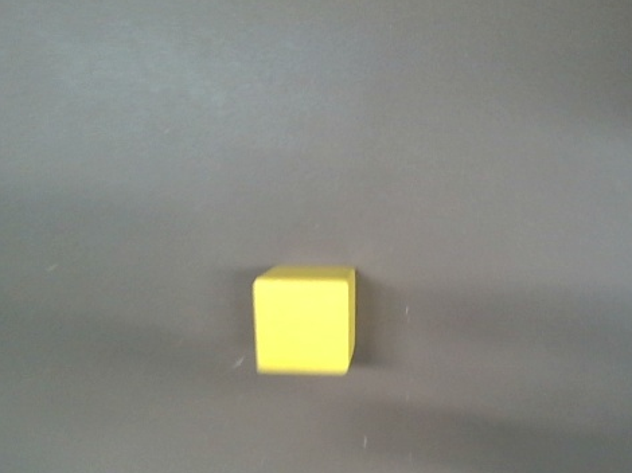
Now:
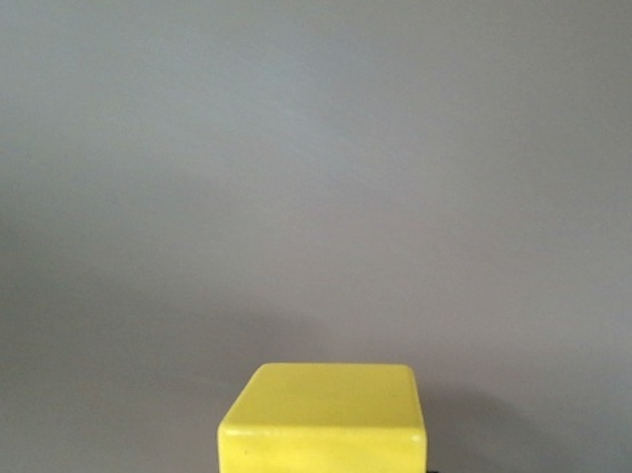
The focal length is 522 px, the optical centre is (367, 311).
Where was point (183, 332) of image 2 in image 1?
[6, 235]
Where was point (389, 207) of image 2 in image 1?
[128, 92]
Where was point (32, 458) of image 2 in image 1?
out of view
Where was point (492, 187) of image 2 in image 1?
[200, 56]
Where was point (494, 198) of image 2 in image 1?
[204, 64]
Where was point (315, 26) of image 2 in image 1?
out of view
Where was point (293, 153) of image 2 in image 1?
[42, 66]
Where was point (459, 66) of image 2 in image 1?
out of view
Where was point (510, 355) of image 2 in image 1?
[252, 188]
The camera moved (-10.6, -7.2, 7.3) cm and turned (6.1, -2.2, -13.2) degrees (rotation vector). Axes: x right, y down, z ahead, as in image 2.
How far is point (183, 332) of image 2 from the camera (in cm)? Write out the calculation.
Same point in image 1: (6, 235)
Lens distortion: small
With the camera's turn undone = (6, 235) rotated by (-6.1, 2.2, 13.2) degrees = (60, 217)
Disparity in x = 60 − 183 = -123 px
Pixels from centre = 60 − 367 = -307 px
Depth = (focal length × move right − pixels from centre × move ahead) / disparity = (522 × (-10.6) − (-307) × 7.3) / (-123) = (-5533.2 − (-2241.1)) / (-123) = -3292.1 / (-123) = 26.8 cm
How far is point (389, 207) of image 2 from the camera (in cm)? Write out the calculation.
Same point in image 1: (128, 92)
Lens distortion: small
With the camera's turn undone = (128, 92) rotated by (-6.1, 2.2, 13.2) degrees = (208, 114)
Disparity in x = 208 − 389 = -181 px
Pixels from centre = 208 − 367 = -159 px
Depth = (focal length × move right − pixels from centre × move ahead) / disparity = (522 × (-10.6) − (-159) × 7.3) / (-181) = (-5533.2 − (-1160.7)) / (-181) = -4372.5 / (-181) = 24.2 cm
